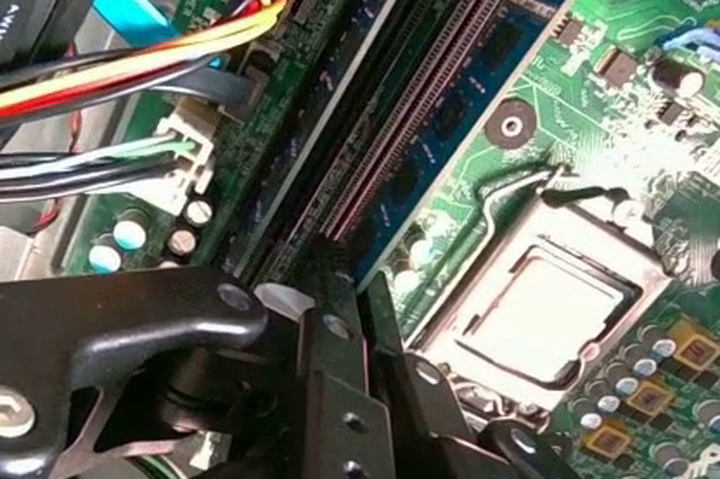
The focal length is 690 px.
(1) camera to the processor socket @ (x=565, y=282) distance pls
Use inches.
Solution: Approximately 7.0 in.
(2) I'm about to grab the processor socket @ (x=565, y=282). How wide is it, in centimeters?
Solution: Maybe 5.5 cm.
